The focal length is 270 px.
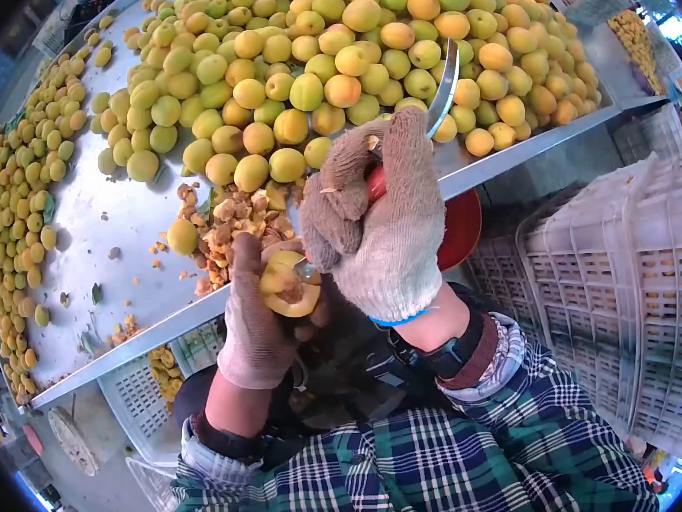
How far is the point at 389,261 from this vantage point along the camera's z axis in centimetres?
14.4

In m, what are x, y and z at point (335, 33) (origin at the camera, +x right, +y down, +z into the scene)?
(-0.011, -0.271, 0.241)

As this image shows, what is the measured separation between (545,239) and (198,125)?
0.602 metres

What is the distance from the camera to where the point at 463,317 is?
17.6 cm

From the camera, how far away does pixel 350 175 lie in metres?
0.140

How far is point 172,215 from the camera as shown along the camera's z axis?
1.062 feet

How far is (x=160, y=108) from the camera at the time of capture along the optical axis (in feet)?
0.859

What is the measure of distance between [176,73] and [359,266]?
1.201 ft

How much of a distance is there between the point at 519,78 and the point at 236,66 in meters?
0.381

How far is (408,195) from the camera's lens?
0.418 ft

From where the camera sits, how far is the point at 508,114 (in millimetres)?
283

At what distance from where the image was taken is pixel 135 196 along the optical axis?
0.319 m

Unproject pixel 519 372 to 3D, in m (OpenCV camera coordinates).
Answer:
(0.156, 0.105, 0.179)

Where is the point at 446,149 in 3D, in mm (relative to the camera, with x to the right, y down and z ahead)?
(152, -154, 343)

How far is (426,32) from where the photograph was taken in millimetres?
241

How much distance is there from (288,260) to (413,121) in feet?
0.474

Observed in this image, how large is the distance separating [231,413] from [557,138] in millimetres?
573

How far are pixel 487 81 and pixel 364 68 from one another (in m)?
0.169
